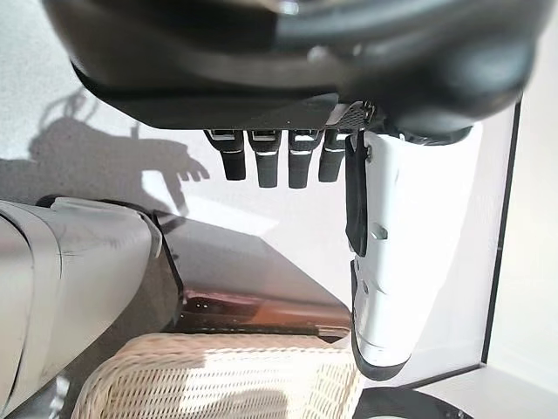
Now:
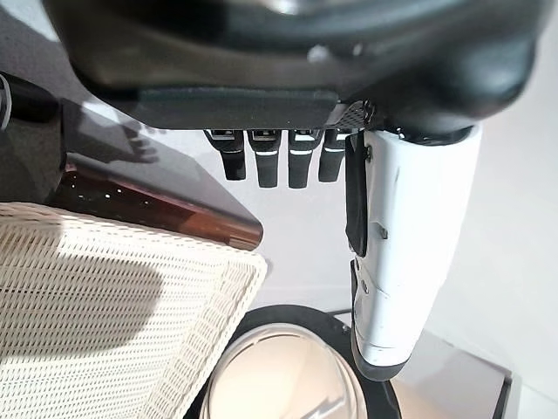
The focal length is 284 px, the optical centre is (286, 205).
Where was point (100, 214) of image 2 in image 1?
[209, 330]
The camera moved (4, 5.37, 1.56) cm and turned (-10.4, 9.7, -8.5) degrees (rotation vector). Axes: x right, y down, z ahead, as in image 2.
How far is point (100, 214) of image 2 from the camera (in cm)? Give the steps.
In image 1: (209, 330)
Lens distortion: small
With the camera's turn undone = (209, 330) rotated by (10.4, -9.7, 8.5) degrees = (146, 262)
Parallax in y = 262 − 214 = 48 px
Pixels from centre = 262 − 205 = 57 px
Depth = (focal length × move down − pixels from centre × move ahead) / parallax = (284 × 5.37 − 57 × 1.56) / 48 = (1525.08 − 88.92) / 48 = 1436.16 / 48 = 29.9 cm
